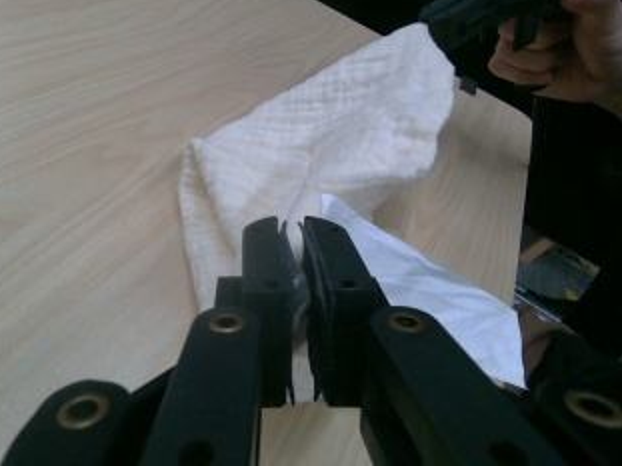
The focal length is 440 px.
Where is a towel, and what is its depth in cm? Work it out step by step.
Position in the image: (261, 177)
Edge pixels: (184, 233), (452, 81)
Size in the image = √((452 − 184)² + (233 − 81)²) = 308 px
Real size ≈ 15.7 cm
Distance = focal length × real size / size in the image = 440 × 15.7 / 308 = 22.4 cm
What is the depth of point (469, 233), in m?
0.312
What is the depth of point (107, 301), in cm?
19.3
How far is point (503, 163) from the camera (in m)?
0.408
